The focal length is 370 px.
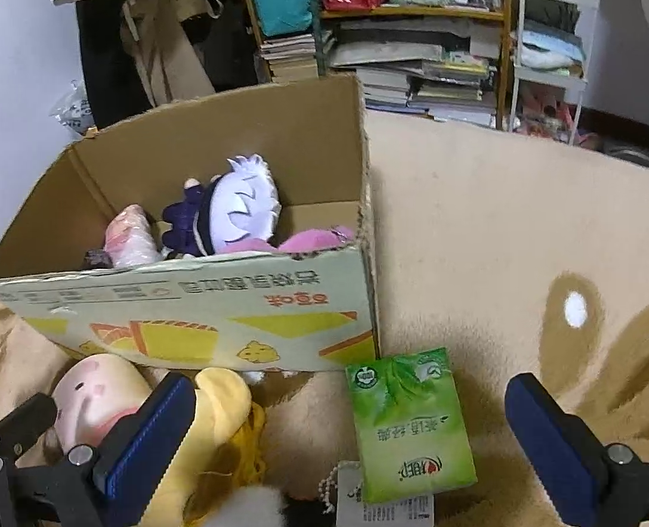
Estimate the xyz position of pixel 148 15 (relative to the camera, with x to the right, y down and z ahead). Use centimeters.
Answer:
(-49.1, -66.8, 74.7)

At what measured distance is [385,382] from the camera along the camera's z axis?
17.2 centimetres

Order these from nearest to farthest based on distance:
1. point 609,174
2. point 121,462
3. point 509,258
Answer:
point 121,462, point 509,258, point 609,174

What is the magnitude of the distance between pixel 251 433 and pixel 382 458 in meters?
0.072

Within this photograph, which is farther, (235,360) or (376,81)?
(376,81)

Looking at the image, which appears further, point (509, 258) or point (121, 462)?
point (509, 258)

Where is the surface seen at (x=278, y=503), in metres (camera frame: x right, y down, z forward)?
(-0.022, 0.105, 0.137)

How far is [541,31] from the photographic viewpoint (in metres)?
0.681

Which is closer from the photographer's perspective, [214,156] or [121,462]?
[121,462]

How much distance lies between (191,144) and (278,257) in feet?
0.560

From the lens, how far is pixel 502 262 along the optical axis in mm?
236

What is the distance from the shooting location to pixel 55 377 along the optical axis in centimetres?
23.8

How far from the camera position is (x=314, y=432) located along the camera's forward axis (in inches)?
7.45

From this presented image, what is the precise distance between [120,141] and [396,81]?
2.812 ft

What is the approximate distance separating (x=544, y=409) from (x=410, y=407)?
0.299 ft

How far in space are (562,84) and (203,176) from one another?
2.844 feet

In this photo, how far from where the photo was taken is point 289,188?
10.89 inches

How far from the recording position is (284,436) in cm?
19.0

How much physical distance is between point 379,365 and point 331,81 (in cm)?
16.6

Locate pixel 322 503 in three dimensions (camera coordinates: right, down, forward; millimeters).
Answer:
(-3, 121, 158)

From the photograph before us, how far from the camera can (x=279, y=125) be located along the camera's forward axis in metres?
0.233

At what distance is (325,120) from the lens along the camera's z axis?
0.229 meters

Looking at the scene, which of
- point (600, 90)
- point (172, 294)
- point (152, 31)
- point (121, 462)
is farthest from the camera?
point (600, 90)
